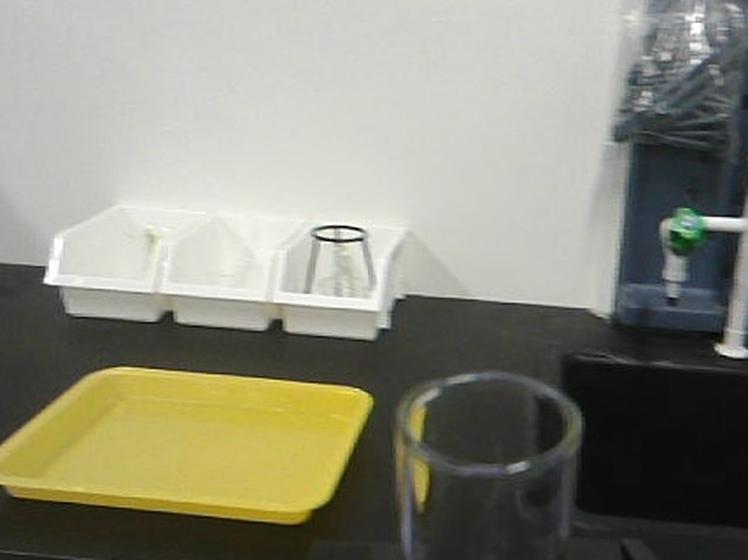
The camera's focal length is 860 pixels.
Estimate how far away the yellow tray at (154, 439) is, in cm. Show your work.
True size ≈ 34.1 cm
Opposite edges: (24, 427), (348, 458)
Apparent size = √((348 − 24)² + (458 − 427)²) = 325 px
Depth = focal length × true size ÷ apparent size = 860 × 34.1 ÷ 325 = 90.2 cm
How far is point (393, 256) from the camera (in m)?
1.32
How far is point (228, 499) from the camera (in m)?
0.82
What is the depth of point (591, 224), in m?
1.39
